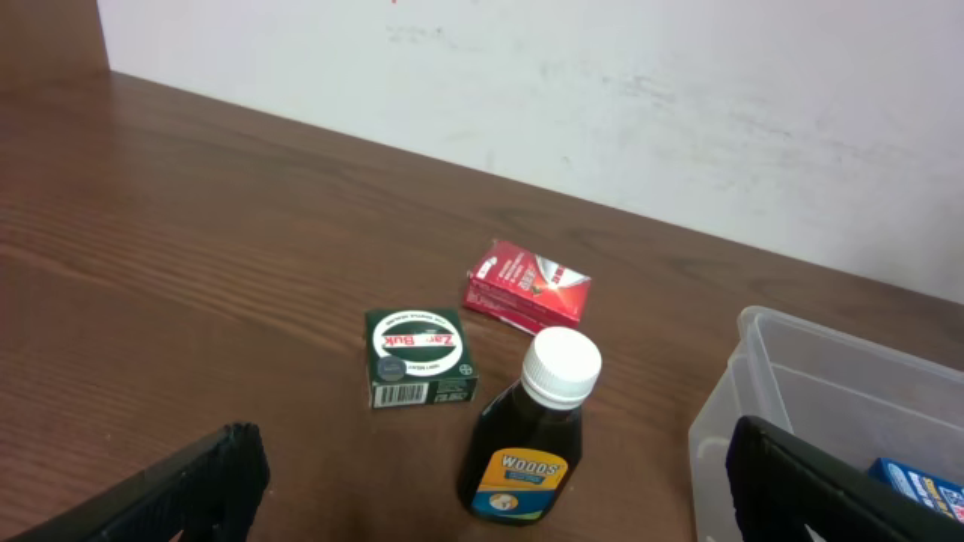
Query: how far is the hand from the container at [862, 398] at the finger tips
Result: Approx. 33.1 centimetres
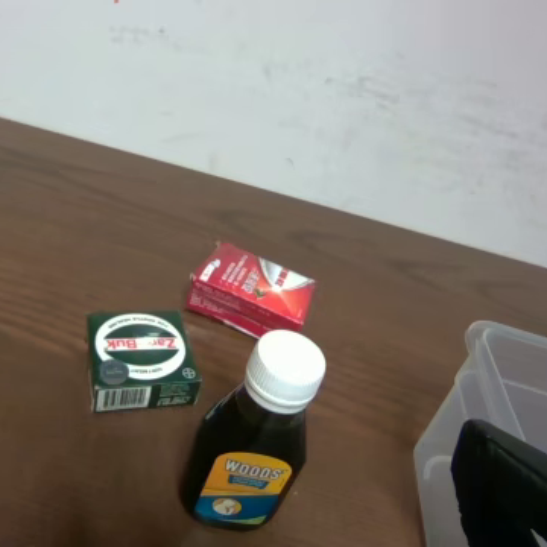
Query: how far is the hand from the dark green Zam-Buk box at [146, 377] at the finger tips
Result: Approx. 19.6 centimetres
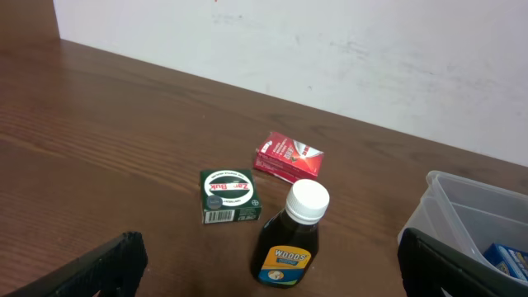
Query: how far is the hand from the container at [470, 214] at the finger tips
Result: Approx. 32.6 centimetres
